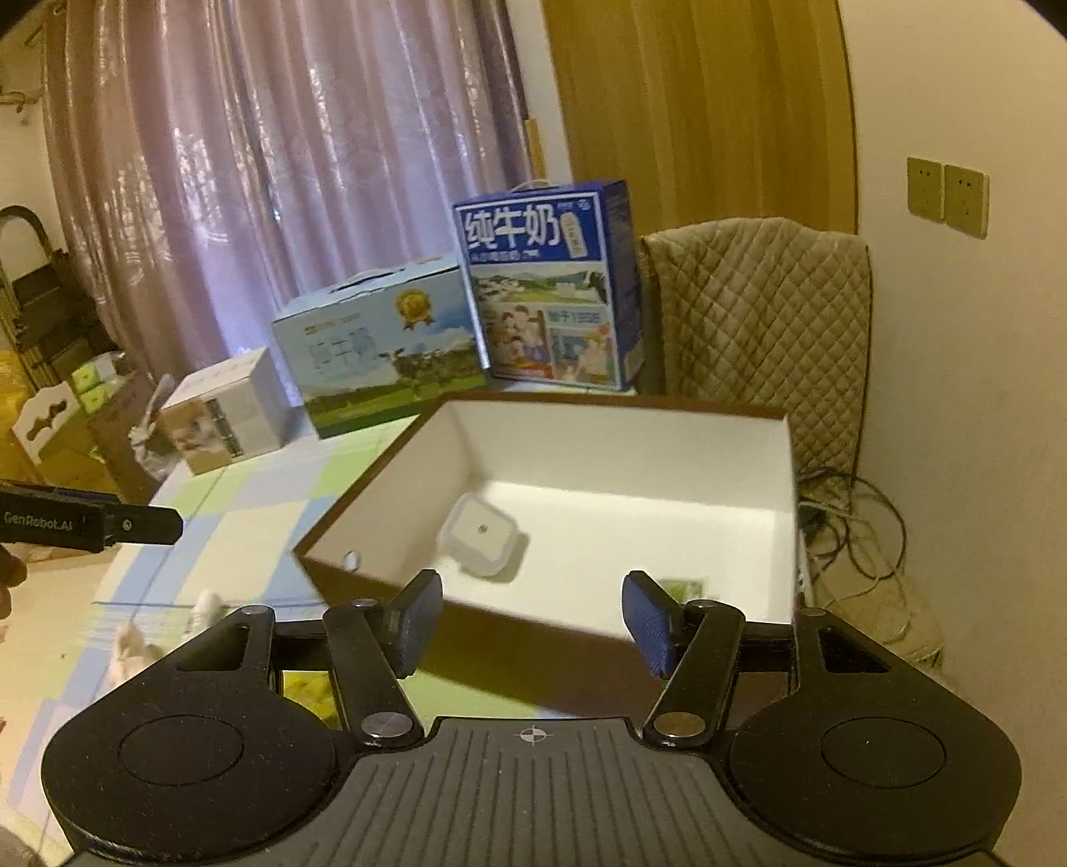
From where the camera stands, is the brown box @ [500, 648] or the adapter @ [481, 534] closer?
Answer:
That's the brown box.
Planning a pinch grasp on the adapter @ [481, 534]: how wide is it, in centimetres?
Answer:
Around 6.6 cm, I'd say.
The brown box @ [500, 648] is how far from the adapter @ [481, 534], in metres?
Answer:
Straight line: 0.163 m.
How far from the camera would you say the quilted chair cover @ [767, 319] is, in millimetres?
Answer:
Its depth is about 717 mm.
